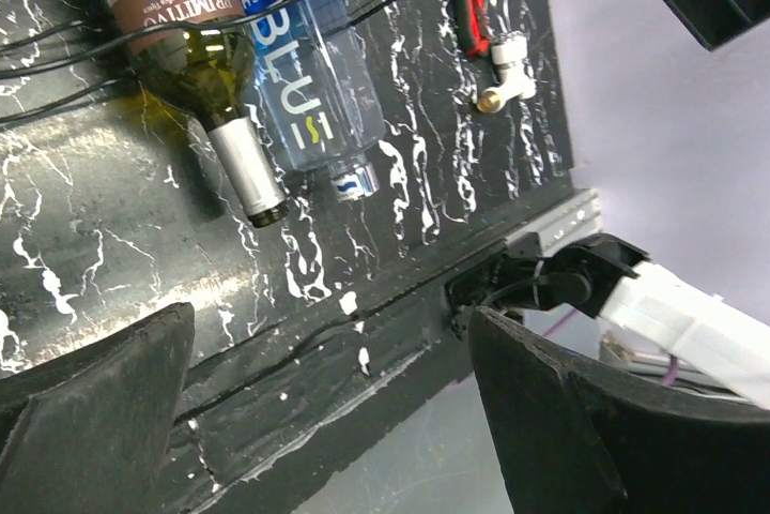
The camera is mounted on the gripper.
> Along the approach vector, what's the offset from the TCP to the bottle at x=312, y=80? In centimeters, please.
20.6 cm
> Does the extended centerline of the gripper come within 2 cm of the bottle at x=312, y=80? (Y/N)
N
